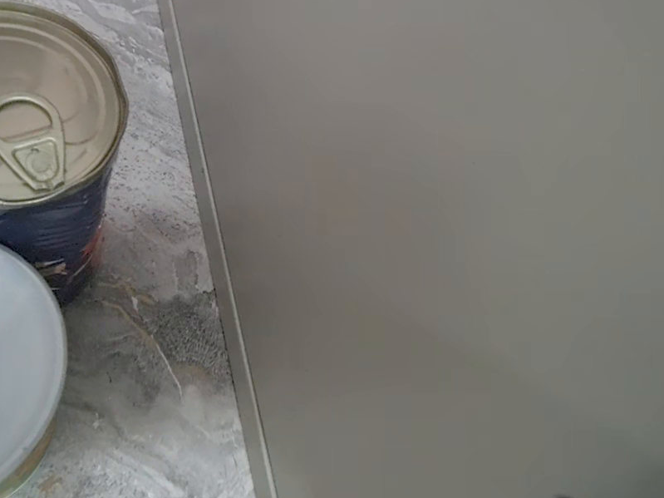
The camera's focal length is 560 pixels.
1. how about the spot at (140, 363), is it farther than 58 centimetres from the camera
Nope.
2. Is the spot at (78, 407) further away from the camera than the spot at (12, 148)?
Yep.
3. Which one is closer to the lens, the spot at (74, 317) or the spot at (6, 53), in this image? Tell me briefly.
the spot at (6, 53)
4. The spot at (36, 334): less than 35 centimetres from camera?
Yep.
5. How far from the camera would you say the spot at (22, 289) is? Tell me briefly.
16.4 centimetres from the camera.
